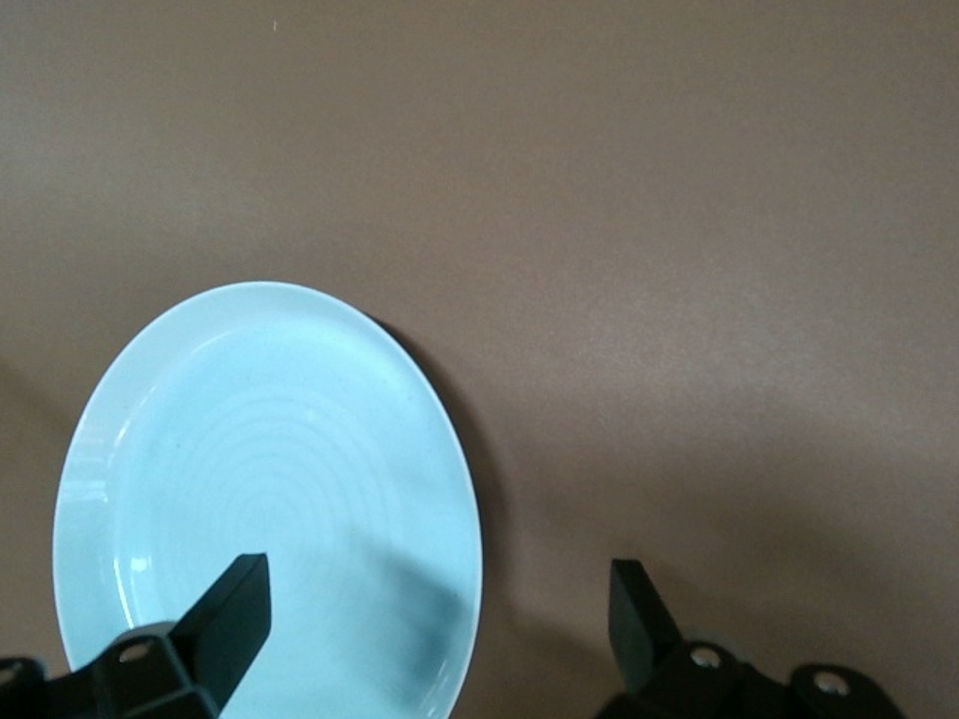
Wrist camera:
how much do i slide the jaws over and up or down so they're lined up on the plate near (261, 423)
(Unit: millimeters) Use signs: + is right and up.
(-72, 30)
